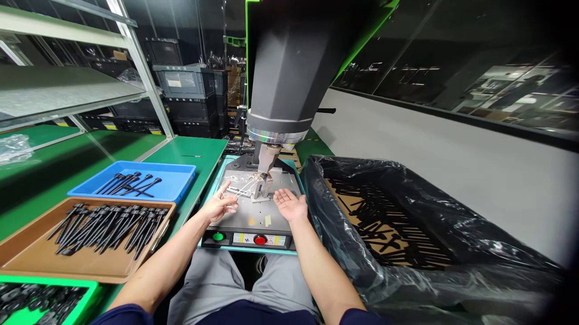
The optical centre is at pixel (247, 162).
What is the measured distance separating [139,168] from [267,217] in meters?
0.683

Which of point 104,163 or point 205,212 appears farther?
point 104,163

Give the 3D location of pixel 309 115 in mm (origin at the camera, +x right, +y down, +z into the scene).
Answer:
(119, -119, 271)

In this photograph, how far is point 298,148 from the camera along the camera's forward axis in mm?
2905

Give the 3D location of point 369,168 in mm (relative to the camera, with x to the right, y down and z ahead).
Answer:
(690, 46, 797)

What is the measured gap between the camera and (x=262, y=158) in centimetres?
41.0

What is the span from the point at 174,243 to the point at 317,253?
35.8 centimetres

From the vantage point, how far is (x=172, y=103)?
4.292ft

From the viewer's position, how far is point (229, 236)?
49.1 cm

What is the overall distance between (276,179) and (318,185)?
0.191m

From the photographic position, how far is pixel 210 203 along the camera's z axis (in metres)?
0.402

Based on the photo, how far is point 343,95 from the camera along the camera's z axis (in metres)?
1.859

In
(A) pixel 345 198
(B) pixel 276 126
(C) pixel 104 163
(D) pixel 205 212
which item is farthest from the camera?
(C) pixel 104 163

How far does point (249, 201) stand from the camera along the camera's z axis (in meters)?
0.574

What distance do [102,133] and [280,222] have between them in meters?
1.472

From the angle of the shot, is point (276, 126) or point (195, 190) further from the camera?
point (195, 190)

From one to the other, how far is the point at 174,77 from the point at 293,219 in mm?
1523

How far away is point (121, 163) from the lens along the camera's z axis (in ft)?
2.314

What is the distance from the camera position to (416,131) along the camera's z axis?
5.828 ft

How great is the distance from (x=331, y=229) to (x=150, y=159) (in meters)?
0.955

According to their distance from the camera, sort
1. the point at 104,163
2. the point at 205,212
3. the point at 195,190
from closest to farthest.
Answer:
1. the point at 205,212
2. the point at 195,190
3. the point at 104,163

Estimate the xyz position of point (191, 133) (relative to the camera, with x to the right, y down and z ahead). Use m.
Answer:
(-0.612, -0.427, 1.563)
